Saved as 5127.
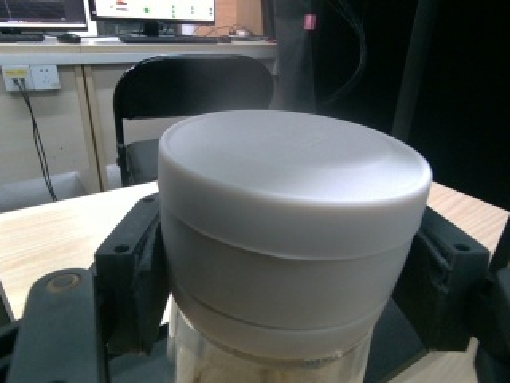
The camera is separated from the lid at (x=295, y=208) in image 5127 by six centimetres.
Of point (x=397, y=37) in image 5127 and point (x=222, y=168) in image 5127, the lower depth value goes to point (x=222, y=168) in image 5127.
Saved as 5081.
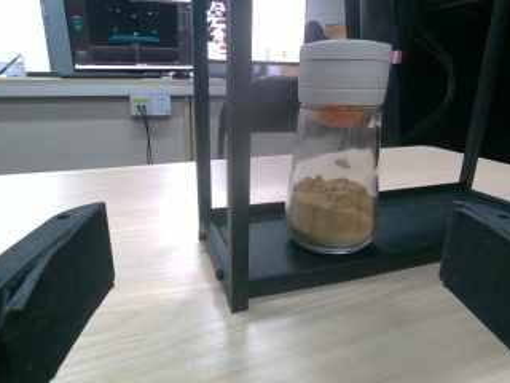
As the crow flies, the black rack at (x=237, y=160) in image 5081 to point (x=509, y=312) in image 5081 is fifteen centimetres.
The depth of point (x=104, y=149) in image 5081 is one hundred fifty-five centimetres.
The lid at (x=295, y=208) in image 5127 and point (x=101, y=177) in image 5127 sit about one hundred sixty-six centimetres from each other.
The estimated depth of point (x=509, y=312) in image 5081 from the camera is eight centimetres.
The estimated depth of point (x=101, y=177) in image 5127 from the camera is one hundred fifty-six centimetres.
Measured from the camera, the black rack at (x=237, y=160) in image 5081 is twenty centimetres away.
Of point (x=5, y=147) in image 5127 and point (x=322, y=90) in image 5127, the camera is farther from point (x=322, y=90) in image 5127.
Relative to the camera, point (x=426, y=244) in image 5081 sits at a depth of thirty centimetres.
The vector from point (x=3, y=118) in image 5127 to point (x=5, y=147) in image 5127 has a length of eleven centimetres.
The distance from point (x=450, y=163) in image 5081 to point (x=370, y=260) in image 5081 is forty-seven centimetres.
